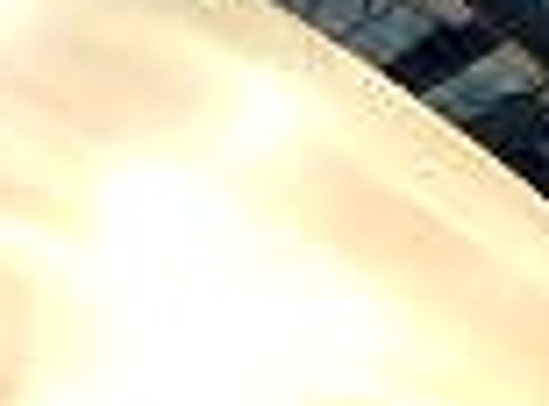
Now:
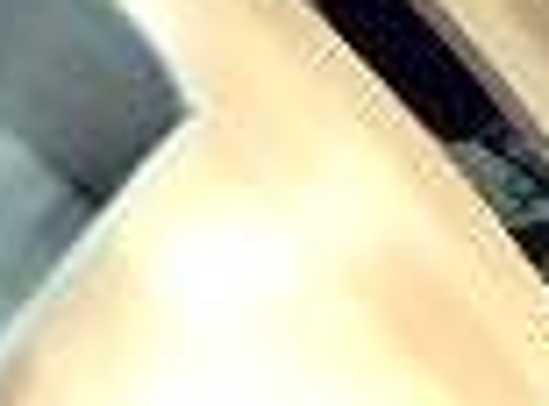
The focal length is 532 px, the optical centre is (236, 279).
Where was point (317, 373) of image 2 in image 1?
[67, 237]
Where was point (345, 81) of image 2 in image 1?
out of view
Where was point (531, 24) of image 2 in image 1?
out of view
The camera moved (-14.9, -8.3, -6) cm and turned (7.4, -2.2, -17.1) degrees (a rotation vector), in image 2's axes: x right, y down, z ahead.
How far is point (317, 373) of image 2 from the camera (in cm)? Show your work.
Match in image 1: (67, 237)
Lens distortion: small
With the camera's turn undone = (67, 237) rotated by (-7.4, 2.2, 17.1) degrees = (99, 261)
Disparity in x = 99 - 317 = -218 px
Pixels from centre = 99 - 236 = -137 px
Depth = (focal length * move right - pixels from centre * move ahead) / disparity = (532 * (-14.9) - (-137) * (-6)) / (-218) = (-7926.8 - 822) / (-218) = -8748.8 / (-218) = 40.1 cm
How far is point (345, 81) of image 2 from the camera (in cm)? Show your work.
Match in image 1: out of view, so can't triangulate
Depth ~ 45.1 cm
